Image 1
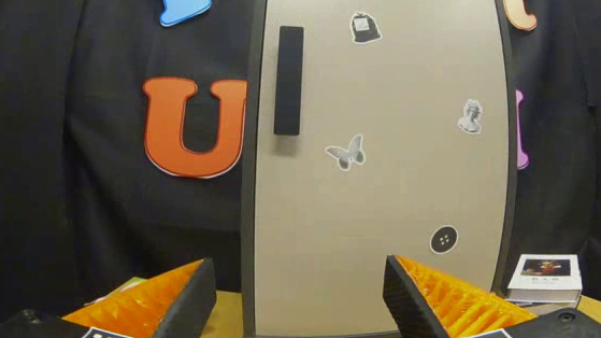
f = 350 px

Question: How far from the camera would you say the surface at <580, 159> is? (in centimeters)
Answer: 93.0 cm

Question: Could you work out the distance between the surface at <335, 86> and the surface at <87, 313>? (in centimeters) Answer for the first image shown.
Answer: 37.3 cm

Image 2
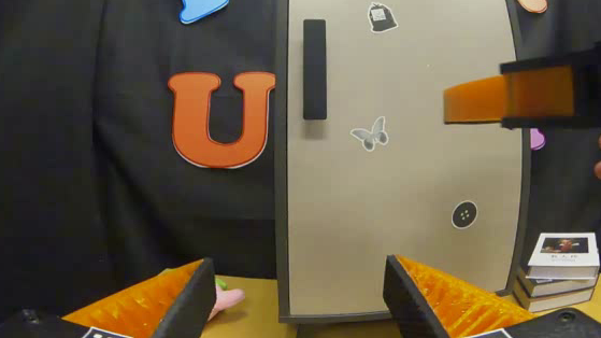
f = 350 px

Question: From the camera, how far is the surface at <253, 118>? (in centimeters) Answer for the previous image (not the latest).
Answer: 40.5 cm

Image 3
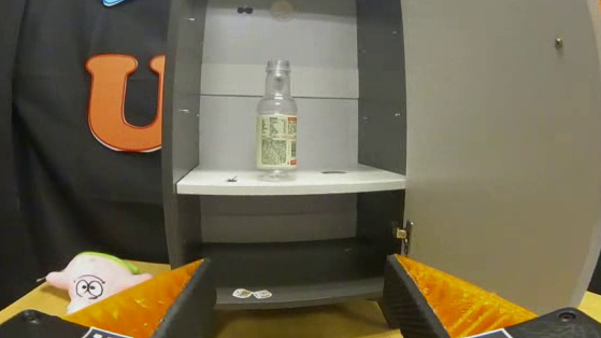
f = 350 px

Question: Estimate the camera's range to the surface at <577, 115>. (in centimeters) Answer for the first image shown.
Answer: 92.2 cm

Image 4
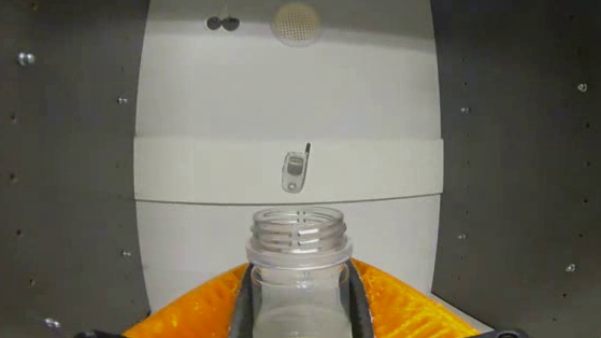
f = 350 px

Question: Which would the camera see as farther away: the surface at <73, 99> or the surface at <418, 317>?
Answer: the surface at <73, 99>

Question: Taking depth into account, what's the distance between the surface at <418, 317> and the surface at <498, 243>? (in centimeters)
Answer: 23.6 cm

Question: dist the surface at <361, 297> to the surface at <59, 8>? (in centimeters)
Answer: 22.0 cm

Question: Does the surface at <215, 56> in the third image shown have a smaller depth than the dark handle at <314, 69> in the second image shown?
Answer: no

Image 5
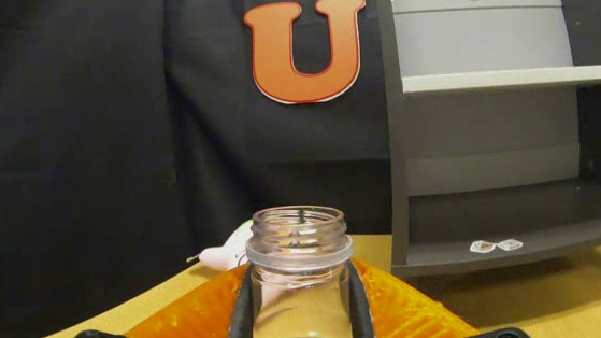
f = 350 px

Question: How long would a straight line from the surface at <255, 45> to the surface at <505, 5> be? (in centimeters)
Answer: 57.7 cm

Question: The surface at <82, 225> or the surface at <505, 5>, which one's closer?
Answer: the surface at <505, 5>

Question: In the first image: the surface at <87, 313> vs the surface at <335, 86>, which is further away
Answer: the surface at <335, 86>

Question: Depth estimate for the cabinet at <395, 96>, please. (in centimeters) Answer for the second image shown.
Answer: 42.9 cm

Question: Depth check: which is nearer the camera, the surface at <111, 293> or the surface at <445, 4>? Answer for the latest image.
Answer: the surface at <445, 4>

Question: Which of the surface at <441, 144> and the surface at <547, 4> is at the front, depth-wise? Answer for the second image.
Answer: the surface at <441, 144>

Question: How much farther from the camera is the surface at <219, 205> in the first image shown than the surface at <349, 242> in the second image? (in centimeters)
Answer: 38.9 cm

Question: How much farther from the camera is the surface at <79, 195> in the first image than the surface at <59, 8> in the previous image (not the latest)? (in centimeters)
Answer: 69.6 cm

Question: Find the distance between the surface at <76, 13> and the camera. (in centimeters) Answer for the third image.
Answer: 74.5 cm

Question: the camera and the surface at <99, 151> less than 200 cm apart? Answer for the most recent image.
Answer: yes

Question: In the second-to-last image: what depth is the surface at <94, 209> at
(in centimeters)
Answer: 22.4 cm

